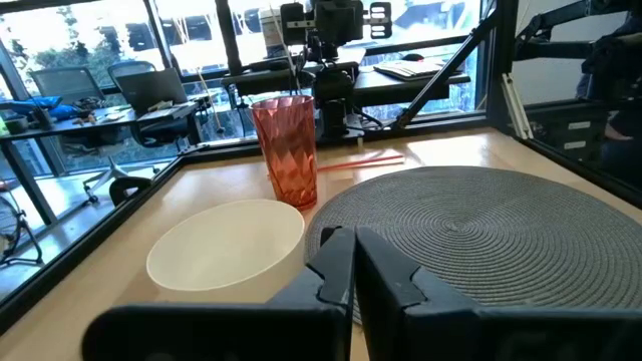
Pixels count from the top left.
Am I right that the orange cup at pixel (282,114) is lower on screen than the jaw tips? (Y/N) N
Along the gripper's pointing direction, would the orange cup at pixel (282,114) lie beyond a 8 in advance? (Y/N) Y
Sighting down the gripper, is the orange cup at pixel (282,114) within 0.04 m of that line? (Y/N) N
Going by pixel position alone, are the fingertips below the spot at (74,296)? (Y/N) N
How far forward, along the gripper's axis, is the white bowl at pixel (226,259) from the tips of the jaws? 0.245 m
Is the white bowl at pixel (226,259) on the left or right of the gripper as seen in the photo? Left
